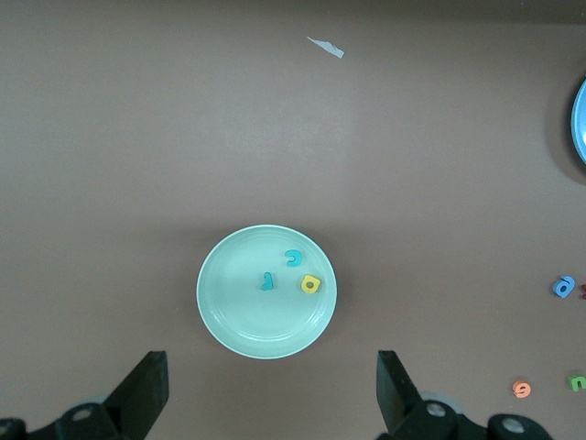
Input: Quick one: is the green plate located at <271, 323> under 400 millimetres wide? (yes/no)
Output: Yes.
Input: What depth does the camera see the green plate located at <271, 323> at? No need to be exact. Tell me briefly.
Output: The green plate located at <271, 323> lies at roughly 53 centimetres from the camera.
